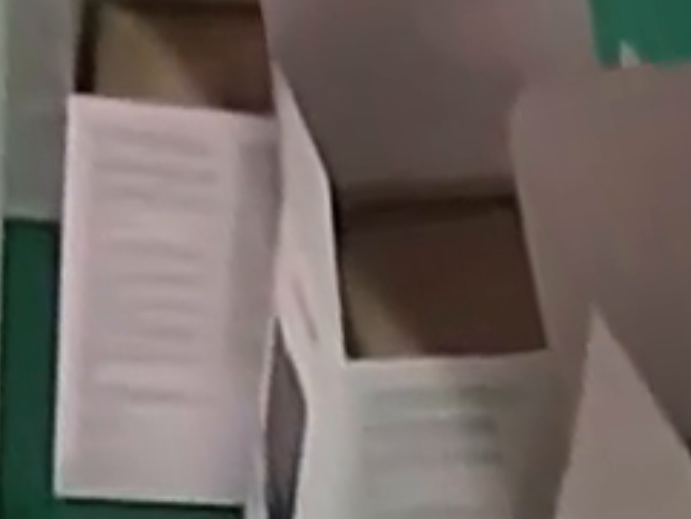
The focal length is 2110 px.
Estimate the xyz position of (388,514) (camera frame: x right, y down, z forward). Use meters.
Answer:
(0.017, 0.101, 0.845)

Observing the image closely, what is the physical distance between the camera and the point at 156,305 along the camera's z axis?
0.98 m

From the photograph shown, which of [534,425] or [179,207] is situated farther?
[179,207]

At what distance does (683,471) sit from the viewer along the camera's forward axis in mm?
697

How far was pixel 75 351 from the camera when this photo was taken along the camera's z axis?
992mm

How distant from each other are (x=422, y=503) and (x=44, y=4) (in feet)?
1.43

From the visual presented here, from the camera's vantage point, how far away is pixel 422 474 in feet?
2.71

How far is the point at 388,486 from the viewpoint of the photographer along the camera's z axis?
835 mm

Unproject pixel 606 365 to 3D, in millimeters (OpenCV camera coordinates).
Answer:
(87, 35, 718)

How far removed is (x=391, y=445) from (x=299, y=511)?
0.207 feet

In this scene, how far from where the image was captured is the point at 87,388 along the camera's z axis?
101.1 cm

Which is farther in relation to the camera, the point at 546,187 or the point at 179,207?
the point at 179,207

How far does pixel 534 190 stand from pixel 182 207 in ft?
0.61

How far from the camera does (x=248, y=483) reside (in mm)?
1019

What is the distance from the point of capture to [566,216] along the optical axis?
0.82m

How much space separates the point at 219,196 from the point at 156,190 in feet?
0.10

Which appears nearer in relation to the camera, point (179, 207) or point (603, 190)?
point (603, 190)

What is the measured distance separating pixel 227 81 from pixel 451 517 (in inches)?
10.33

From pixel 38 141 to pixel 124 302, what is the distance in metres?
0.26

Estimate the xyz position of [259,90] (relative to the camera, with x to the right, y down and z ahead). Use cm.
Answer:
(-4.1, -8.0, 99.8)

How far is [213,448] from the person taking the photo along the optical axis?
3.336 ft
